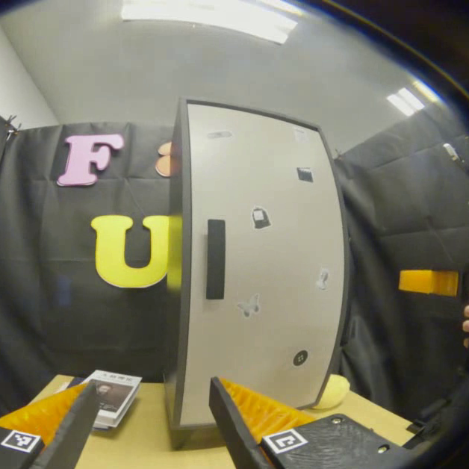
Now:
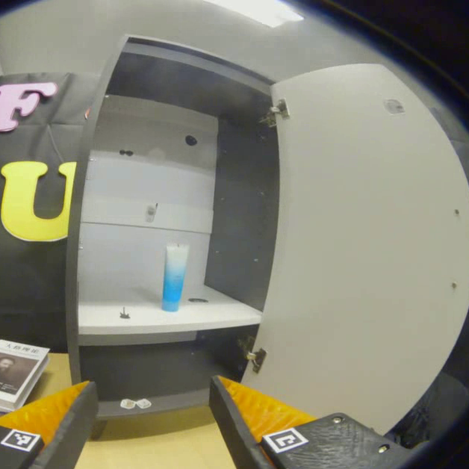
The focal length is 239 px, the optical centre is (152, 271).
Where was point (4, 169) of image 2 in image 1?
[93, 222]
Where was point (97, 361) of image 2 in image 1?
hidden
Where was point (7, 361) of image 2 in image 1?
[105, 387]
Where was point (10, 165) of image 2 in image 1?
[99, 219]
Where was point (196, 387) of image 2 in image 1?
hidden
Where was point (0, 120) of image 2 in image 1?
[79, 174]
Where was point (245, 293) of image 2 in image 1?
hidden
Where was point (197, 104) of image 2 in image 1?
hidden
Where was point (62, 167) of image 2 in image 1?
[145, 221]
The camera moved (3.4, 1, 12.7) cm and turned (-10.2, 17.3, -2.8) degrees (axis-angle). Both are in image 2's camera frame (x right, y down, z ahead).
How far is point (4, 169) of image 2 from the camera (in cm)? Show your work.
Same point in image 1: (93, 222)
Lens distortion: too large to triangulate
Depth ≈ 67.0 cm
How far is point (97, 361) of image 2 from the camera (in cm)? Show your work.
Same point in image 1: hidden, so can't triangulate
Depth ≈ 57.2 cm
